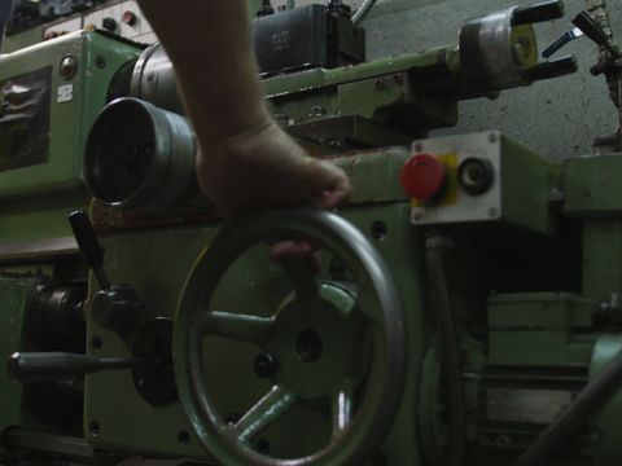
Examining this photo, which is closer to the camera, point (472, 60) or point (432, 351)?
point (432, 351)

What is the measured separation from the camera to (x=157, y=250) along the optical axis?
1094 millimetres

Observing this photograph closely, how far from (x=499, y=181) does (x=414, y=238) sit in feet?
0.39

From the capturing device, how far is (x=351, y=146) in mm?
1228

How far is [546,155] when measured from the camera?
6.02ft

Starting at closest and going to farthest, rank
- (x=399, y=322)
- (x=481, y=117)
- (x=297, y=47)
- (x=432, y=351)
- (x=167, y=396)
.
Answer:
(x=399, y=322), (x=432, y=351), (x=167, y=396), (x=297, y=47), (x=481, y=117)

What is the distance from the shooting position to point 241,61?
77 centimetres

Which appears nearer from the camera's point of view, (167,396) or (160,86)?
(167,396)

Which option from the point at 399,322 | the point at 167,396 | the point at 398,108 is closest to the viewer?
the point at 399,322

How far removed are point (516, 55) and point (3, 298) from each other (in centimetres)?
105

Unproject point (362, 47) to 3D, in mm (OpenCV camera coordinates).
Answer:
(105, -383, 1610)

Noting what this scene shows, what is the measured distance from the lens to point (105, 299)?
1032 mm

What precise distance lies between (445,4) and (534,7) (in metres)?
0.90

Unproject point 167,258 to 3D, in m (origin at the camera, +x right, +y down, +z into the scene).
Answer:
(-0.20, 0.03, 1.08)

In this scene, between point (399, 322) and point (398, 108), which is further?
point (398, 108)

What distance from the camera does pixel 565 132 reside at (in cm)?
179

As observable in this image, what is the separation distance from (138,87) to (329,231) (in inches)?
36.8

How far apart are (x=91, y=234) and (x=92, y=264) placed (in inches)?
1.7

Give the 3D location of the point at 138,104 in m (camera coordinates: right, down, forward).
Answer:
(-0.21, -0.16, 0.97)

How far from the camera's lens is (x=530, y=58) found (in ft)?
4.02

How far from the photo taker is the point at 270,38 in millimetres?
1511

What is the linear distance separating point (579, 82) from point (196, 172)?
1161 millimetres

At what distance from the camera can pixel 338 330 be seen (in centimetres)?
83
